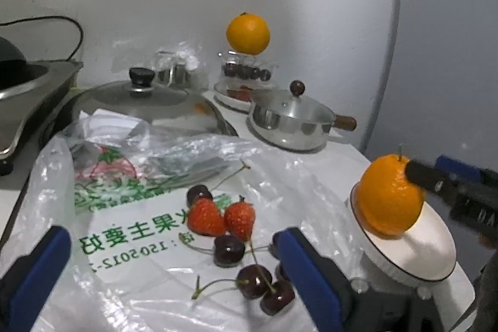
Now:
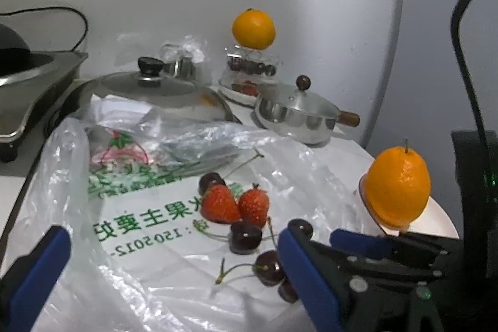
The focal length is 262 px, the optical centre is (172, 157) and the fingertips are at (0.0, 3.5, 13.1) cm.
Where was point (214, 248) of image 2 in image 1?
[198, 261]
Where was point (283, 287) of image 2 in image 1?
[264, 300]
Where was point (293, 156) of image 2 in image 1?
[280, 167]
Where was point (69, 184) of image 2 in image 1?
[56, 202]
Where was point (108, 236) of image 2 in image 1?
[96, 249]
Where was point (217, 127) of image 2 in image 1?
[204, 139]
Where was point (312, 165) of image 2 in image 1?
[300, 175]
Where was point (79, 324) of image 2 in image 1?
out of view
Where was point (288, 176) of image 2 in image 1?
[276, 187]
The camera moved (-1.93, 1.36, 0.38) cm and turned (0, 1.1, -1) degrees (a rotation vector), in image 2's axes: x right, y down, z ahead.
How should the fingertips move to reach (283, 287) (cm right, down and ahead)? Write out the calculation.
Match in image 1: (264, 300)
Lens distortion: too large to triangulate
Depth ≈ 16.9 cm
Right of the camera ≈ 8.4 cm
Down from the camera ≈ 9.9 cm
From the fingertips = (right, down, depth) − fingertips = (8.4, 9.9, 16.9) − (0.0, 3.5, 13.1) = (8.4, 6.4, 3.8) cm
Between the fingers? no
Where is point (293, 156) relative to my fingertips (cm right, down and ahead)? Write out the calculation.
Match in image 1: (280, 167)
Lens distortion: too large to triangulate
Depth ≈ 25.9 cm
Right of the camera ≈ 12.9 cm
Down from the camera ≈ -0.1 cm
From the fingertips = (right, down, depth) − fingertips = (12.9, -0.1, 25.9) − (0.0, 3.5, 13.1) = (12.9, -3.6, 12.8) cm
Between the fingers? no
